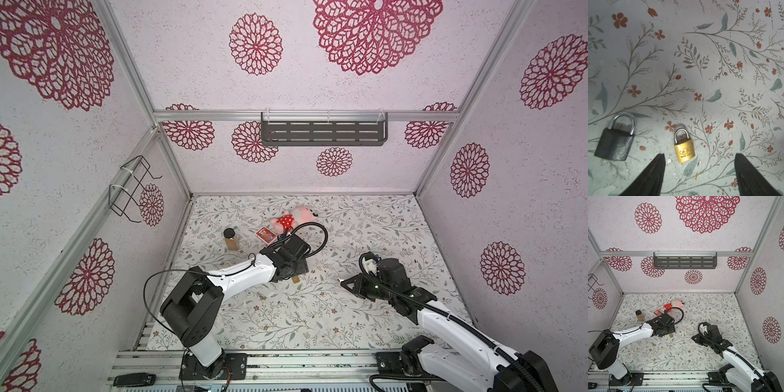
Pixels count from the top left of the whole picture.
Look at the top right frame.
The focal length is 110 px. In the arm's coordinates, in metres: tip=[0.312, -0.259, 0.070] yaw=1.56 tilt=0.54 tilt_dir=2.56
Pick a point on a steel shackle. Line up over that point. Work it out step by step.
Steel shackle: at (682, 129)
Going straight down, the gripper lands at: (684, 133)
Gap right in the image ≈ -0.003 m
Gap up in the image ≈ 0.006 m
Image right, in the arm's axes = (cos(yaw), sin(yaw)) = (cos(1.56), sin(1.56)) = (0.011, 1.000)
Image up, in the arm's axes = (-sin(yaw), cos(yaw)) = (-1.000, 0.011)
Move = gap right × image right + gap up × image up = -0.003 × (0.011, 1.000) + 0.006 × (-1.000, 0.011) = (-0.006, -0.003) m
New position = tip + move = (0.312, -0.259) + (-0.006, -0.003) = (0.306, -0.262) m
Distance to move = √((-0.006)² + (-0.003)²) = 0.007 m
Lined up to begin with (within 0.02 m)? 0.007 < 0.02, so yes
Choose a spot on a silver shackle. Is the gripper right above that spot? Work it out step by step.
Silver shackle: at (633, 123)
Going straight down, the gripper lands at: (684, 133)
Gap right in the image ≈ -0.063 m
Gap up in the image ≈ 0.020 m
Image right, in the arm's axes = (cos(yaw), sin(yaw)) = (cos(1.56), sin(1.56)) = (0.011, 1.000)
Image up, in the arm's axes = (-sin(yaw), cos(yaw)) = (-1.000, 0.011)
Move = gap right × image right + gap up × image up = -0.063 × (0.011, 1.000) + 0.020 × (-1.000, 0.011) = (-0.021, -0.063) m
New position = tip + move = (0.312, -0.259) + (-0.021, -0.063) = (0.291, -0.322) m
Distance to move = √((-0.021)² + (-0.063)²) = 0.066 m
Lined up (within 0.02 m)? 0.066 ≥ 0.02, so no
